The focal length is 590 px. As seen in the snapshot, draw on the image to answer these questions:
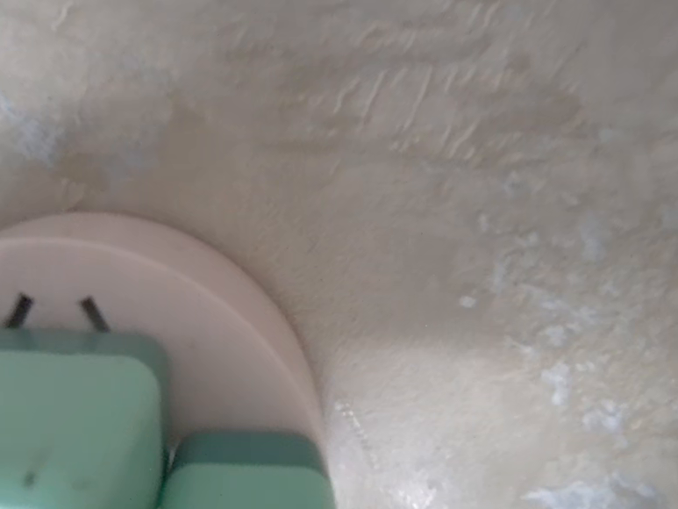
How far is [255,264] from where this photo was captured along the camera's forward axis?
0.426ft

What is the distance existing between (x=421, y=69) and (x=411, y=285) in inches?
1.63

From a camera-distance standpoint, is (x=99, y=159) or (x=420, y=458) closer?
(x=99, y=159)

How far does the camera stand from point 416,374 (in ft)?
0.454

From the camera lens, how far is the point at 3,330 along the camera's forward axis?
4.22 inches

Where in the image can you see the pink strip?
(138, 261)

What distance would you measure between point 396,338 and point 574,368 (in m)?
0.040

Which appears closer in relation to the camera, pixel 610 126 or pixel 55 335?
pixel 55 335

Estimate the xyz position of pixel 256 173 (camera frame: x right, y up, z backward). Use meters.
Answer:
(-0.018, 0.016, -0.126)

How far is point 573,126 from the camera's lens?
0.131 m

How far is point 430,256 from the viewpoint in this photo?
0.134m

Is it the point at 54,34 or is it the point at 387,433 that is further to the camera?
the point at 387,433

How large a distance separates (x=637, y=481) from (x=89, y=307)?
13.1cm

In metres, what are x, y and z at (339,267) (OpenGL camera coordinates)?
(-0.001, -0.003, -0.132)

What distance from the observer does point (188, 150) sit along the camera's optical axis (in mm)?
124

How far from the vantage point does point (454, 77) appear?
0.127 metres

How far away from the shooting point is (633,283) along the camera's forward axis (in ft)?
0.458

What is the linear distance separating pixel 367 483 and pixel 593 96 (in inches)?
3.62
